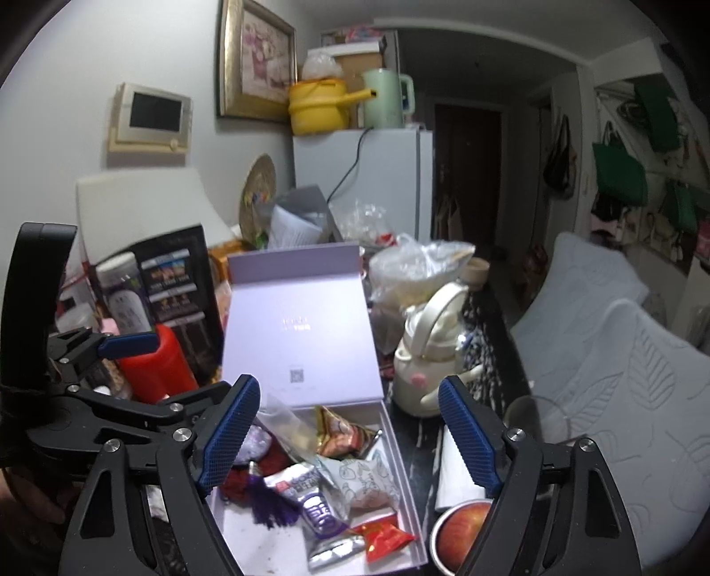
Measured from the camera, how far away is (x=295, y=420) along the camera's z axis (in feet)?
0.981

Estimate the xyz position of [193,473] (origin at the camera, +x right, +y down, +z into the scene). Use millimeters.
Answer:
(-48, 52, 61)

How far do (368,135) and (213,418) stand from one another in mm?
965

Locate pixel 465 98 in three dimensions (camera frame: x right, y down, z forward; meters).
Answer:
(1.506, -2.653, 2.583)

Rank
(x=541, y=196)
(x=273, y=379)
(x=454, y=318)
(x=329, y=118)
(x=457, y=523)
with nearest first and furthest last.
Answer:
(x=457, y=523)
(x=454, y=318)
(x=273, y=379)
(x=329, y=118)
(x=541, y=196)

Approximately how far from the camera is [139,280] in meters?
0.270

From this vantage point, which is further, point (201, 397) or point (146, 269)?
point (146, 269)

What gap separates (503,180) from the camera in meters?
2.933

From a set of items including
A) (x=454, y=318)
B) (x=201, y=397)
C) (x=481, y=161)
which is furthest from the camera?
(x=481, y=161)

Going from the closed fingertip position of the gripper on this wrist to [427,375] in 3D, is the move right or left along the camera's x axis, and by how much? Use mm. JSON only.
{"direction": "right", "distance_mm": 96}

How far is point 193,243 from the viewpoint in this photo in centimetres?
36.2

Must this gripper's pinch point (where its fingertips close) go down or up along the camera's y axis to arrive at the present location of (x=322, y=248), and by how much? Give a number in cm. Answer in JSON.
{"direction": "up", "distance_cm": 12.3}

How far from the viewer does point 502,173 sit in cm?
289.2

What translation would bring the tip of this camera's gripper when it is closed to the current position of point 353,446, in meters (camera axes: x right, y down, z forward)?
(0.004, 0.132, 0.159)

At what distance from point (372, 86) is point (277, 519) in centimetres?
114.2

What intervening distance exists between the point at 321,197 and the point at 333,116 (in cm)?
50.6

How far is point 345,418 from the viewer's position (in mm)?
348

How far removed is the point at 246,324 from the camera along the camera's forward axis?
0.401m

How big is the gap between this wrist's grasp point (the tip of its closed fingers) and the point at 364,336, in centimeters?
26.6

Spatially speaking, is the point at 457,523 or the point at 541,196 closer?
the point at 457,523

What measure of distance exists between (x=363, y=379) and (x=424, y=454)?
0.450 feet

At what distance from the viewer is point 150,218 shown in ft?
1.444

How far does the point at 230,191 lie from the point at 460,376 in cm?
77.1

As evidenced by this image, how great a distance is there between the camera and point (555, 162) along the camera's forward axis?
4.545 feet

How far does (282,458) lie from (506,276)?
2948 mm

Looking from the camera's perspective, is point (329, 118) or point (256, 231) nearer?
point (256, 231)

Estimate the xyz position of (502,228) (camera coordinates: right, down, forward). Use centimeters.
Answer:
(207.9, -100.3, 321.5)
